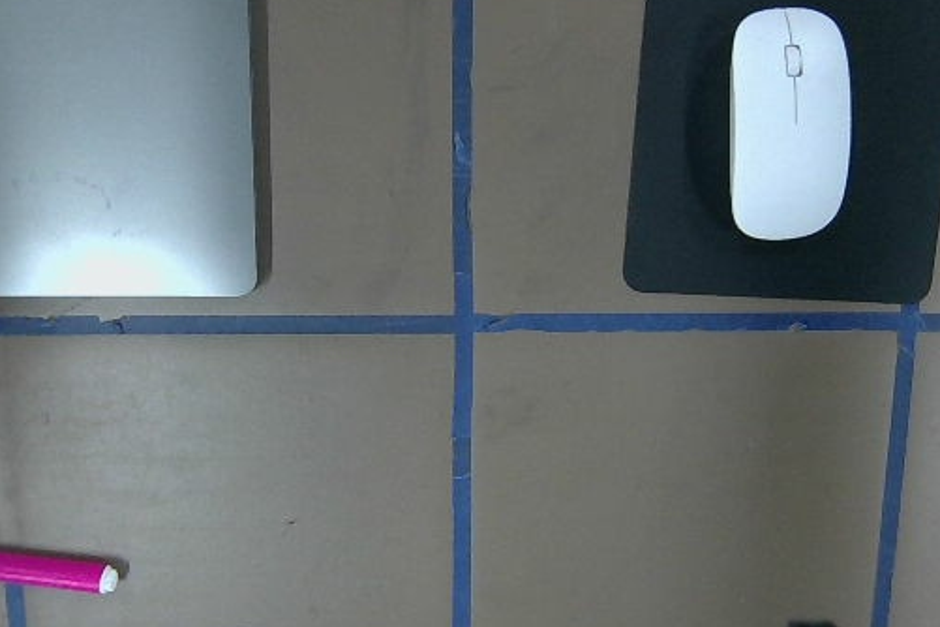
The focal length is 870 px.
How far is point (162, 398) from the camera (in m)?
0.462
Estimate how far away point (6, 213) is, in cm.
43.8
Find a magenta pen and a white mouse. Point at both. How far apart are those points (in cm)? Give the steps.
Magenta pen: at (81, 575), depth ≈ 46.7 cm
White mouse: at (790, 74), depth ≈ 41.6 cm
Gap in the image plane ≈ 44.4 cm
Depth gap = 46.7 - 41.6 = 5.1 cm
Distance = sqrt(gap in the image plane^2 + depth gap^2) = sqrt(44.4^2 + 5.1^2) = 44.7 cm
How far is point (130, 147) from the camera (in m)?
0.434
